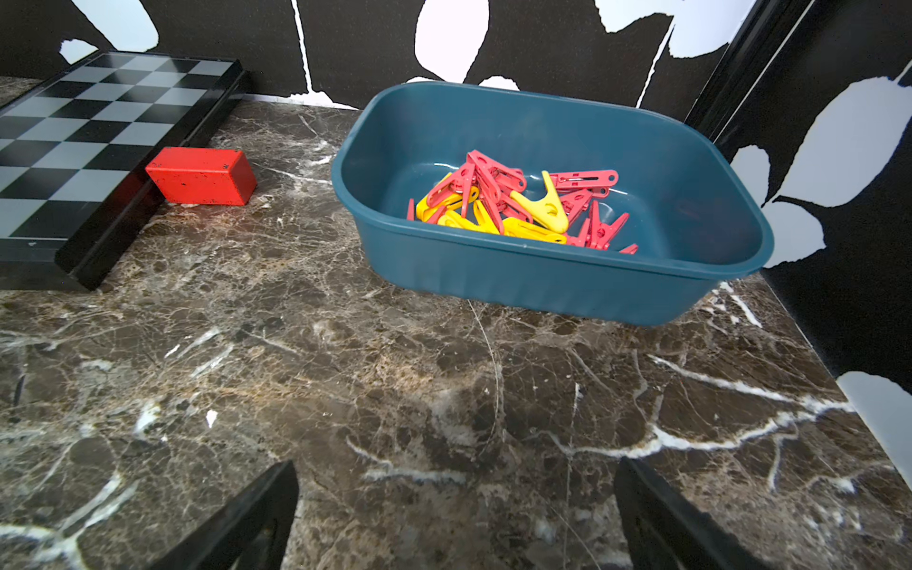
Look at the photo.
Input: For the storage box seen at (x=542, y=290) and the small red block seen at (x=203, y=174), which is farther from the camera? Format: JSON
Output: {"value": "small red block"}
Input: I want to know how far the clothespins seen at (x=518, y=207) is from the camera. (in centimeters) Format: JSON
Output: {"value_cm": 25.7}
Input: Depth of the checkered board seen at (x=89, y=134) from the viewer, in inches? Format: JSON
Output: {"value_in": 9.6}
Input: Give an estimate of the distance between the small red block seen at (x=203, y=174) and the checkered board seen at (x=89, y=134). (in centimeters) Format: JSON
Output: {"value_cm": 10.1}
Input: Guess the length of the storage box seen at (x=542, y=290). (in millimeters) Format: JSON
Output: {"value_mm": 244}
